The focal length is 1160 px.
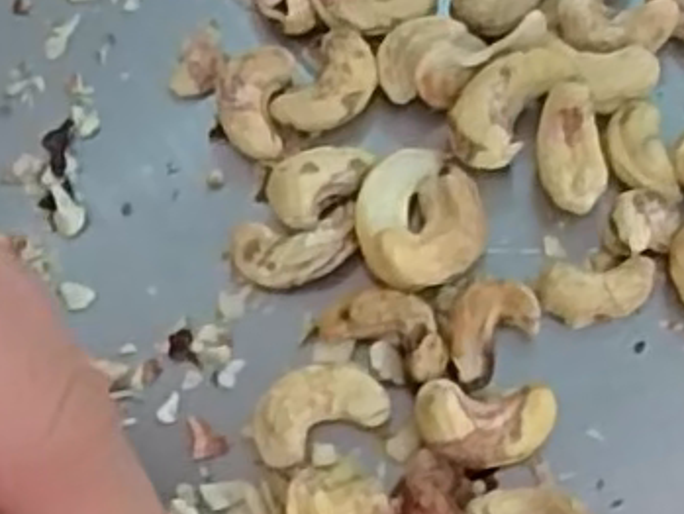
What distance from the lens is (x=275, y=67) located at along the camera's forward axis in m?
0.237

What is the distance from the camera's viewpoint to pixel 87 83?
248mm

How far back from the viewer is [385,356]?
22.1 cm

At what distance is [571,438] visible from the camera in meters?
0.217

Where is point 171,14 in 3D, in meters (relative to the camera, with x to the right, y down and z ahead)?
(-0.037, -0.053, 0.254)

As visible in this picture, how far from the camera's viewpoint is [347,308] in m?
0.219

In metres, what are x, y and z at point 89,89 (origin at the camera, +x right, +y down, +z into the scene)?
(-0.053, -0.036, 0.247)

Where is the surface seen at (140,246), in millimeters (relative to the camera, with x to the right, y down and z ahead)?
(-40, -3, 237)

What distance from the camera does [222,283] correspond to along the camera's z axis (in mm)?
232

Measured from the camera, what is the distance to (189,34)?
25.1cm

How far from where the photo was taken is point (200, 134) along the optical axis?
0.795 ft

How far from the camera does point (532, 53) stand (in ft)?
0.753
